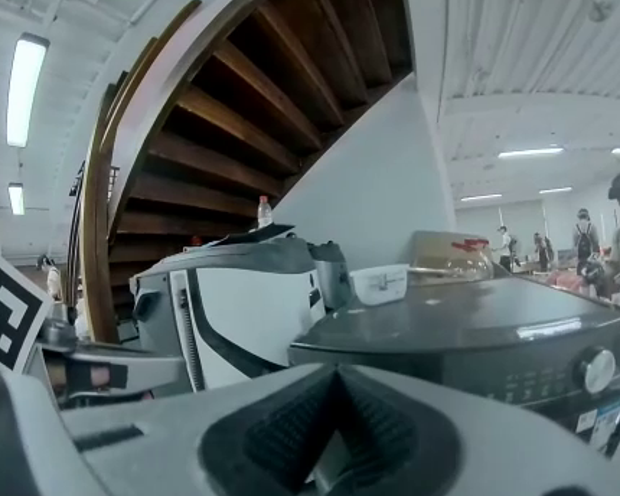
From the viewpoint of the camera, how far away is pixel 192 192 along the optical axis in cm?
133.8

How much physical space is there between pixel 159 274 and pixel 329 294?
805 mm

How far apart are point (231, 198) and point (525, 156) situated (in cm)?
444.8

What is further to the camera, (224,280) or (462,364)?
(224,280)

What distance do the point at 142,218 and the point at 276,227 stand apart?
1.057m

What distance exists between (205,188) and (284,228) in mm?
947

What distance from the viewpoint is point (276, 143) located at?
4.904 ft

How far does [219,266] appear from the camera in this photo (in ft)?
1.931

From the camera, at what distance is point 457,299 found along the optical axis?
0.442m

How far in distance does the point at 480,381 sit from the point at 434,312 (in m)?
0.198

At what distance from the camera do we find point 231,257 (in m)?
0.606

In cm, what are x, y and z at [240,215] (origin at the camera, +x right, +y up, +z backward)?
(-56.1, 26.0, -173.6)

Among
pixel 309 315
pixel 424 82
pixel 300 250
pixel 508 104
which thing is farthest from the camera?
pixel 508 104

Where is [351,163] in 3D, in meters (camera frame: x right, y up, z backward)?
(0.314, 0.678, -1.663)

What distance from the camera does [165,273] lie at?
0.626 meters

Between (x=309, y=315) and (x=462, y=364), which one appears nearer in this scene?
(x=462, y=364)

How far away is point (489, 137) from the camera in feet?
7.673

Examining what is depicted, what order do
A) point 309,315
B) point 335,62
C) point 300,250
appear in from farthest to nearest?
point 335,62
point 300,250
point 309,315

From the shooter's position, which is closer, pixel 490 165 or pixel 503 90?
pixel 503 90

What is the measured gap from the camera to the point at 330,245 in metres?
1.369

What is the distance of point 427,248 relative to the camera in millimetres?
1351

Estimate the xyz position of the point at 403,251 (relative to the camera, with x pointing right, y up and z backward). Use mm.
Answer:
(703, -23, -1555)

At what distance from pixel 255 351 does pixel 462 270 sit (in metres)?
0.907
